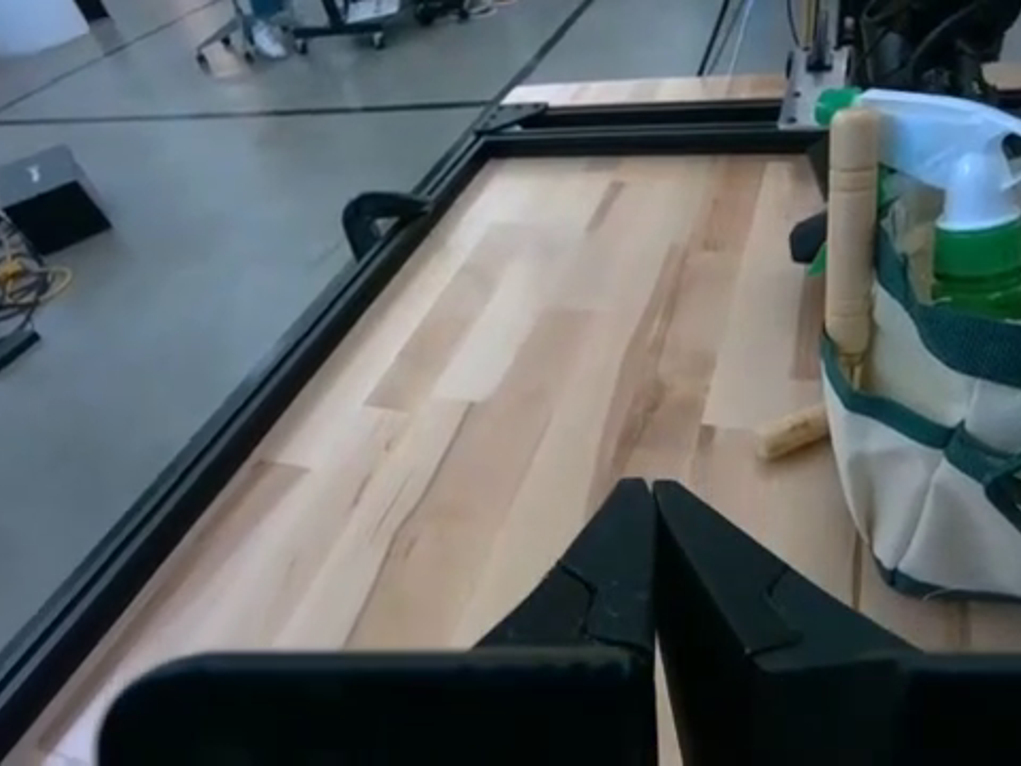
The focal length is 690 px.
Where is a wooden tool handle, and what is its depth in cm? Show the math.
Pixel: (854, 128)
Edges: (848, 358), (855, 109)
Size in the image = √((855 − 848)² + (358 − 109)²) = 249 px
Real size ≈ 8.5 cm
Distance = focal length × real size ÷ size in the image = 690 × 8.5 ÷ 249 = 23.6 cm
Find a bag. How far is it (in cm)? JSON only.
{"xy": [981, 394], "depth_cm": 21.1}
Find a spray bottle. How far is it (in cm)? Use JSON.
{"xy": [945, 130], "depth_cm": 22.2}
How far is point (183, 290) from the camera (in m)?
2.392
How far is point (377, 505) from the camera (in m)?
0.389
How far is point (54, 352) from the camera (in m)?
2.251
